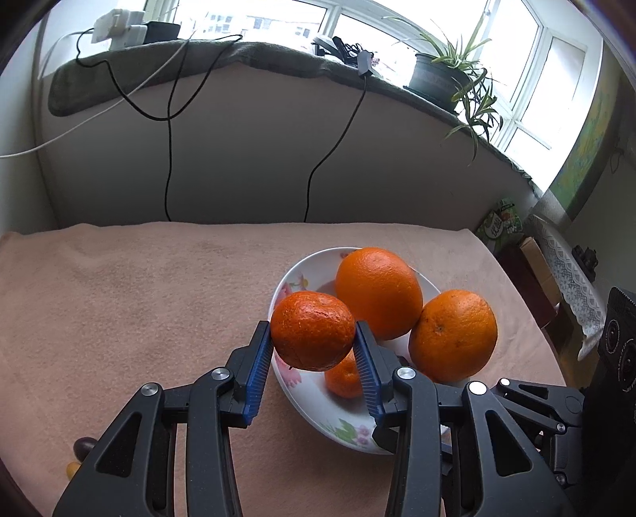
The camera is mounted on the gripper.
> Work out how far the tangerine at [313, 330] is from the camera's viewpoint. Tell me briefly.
About 98 mm.
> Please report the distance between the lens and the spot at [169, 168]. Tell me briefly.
It's 293 mm away.
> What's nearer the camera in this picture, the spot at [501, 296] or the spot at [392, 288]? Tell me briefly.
The nearer one is the spot at [392, 288].
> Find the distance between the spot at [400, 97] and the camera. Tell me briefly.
Its depth is about 324 mm.
